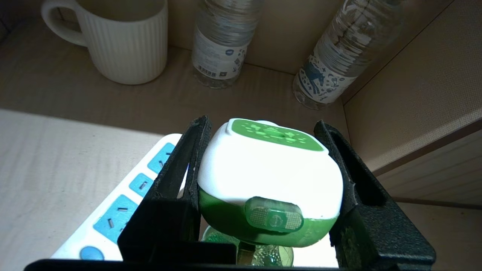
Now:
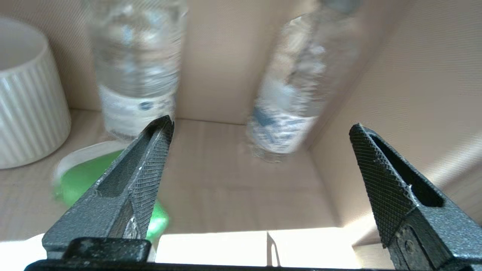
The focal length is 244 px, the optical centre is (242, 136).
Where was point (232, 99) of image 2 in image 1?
[287, 52]
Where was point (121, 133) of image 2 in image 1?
[206, 69]
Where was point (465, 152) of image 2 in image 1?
[456, 119]
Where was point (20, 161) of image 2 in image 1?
[136, 80]
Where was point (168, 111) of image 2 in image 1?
[241, 57]
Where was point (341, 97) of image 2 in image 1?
[381, 63]
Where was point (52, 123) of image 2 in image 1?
[159, 56]
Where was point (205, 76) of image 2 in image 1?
[269, 31]
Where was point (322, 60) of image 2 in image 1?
[369, 33]
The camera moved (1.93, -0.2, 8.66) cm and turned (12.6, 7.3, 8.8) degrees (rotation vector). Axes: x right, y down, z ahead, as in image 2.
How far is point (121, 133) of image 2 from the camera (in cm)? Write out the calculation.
In image 1: (206, 69)
Lens distortion: small
Corrected for the turn = (206, 69) rotated by (-12.6, -7.3, -8.8) degrees = (169, 132)
Disparity in x = 169 - 121 = 48 px
Pixels from centre = 169 - 242 = -73 px
Depth = (focal length × move right - pixels from centre × move ahead) / disparity = (244 × 1.93 - (-73) × 8.66) / 48 = (470.92 - (-632.18)) / 48 = 1103.1 / 48 = 23.0 cm
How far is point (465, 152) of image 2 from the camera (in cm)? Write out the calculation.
In image 1: (456, 119)
Lens distortion: small
Corrected for the turn = (456, 119) rotated by (-12.6, -7.3, -8.8) degrees = (405, 145)
Disparity in x = 405 - 465 = -60 px
Pixels from centre = 405 - 242 = 163 px
Depth = (focal length × move right - pixels from centre × move ahead) / disparity = (244 × 1.93 - 163 × 8.66) / (-60) = (470.92 - 1411.58) / (-60) = -940.66 / (-60) = 15.7 cm
